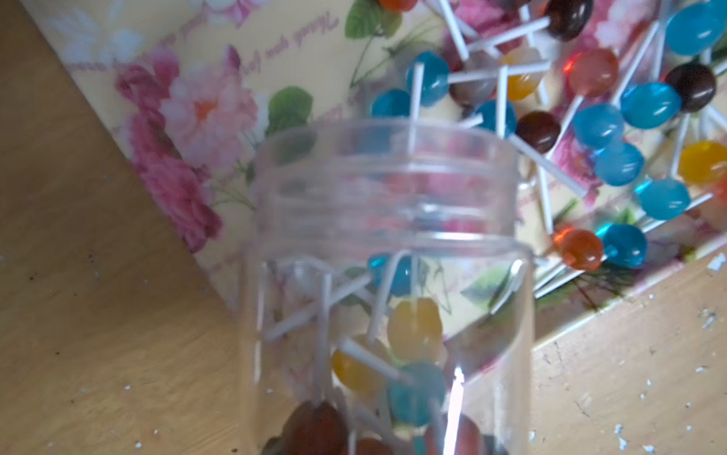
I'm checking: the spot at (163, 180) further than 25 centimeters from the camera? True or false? False.
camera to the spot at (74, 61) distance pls The spot at (74, 61) sits about 11.7 centimeters away.
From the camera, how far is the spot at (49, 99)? About 12.2 centimeters from the camera.
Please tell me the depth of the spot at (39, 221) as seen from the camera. The depth is 12.8 centimeters.
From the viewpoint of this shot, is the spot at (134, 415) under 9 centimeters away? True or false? False.
